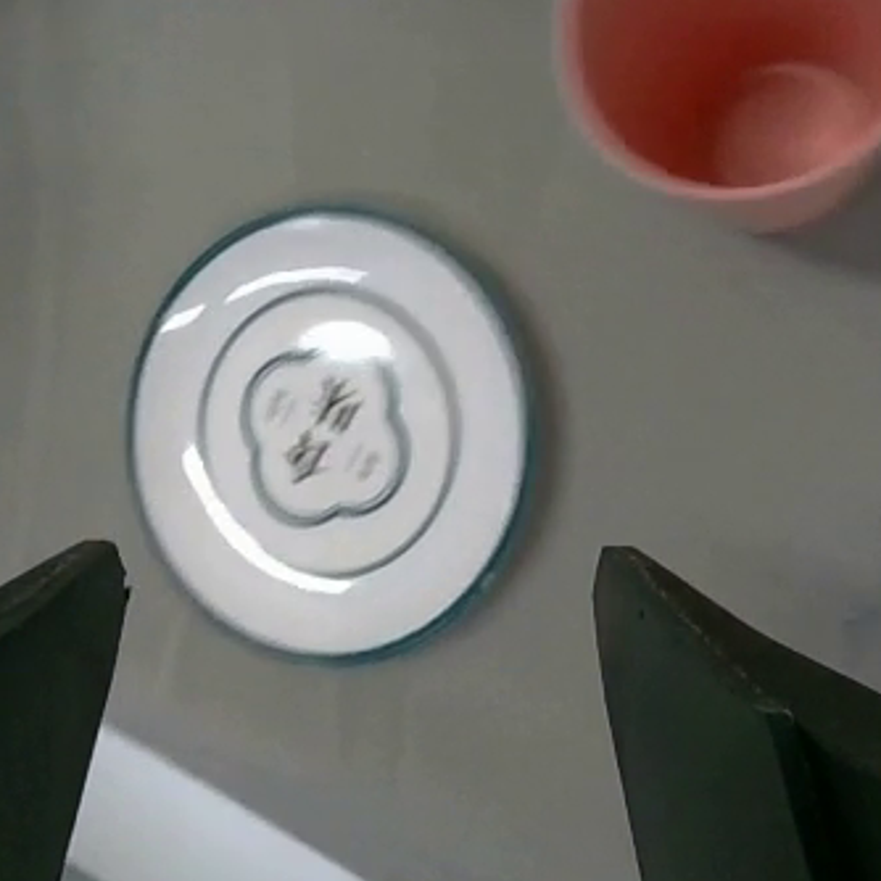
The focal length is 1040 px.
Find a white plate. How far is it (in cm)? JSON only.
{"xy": [328, 389], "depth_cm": 41.9}
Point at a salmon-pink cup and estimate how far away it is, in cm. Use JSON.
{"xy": [760, 3], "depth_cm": 30.8}
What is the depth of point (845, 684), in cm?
9.2
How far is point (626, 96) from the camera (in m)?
0.287
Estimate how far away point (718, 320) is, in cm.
36.0
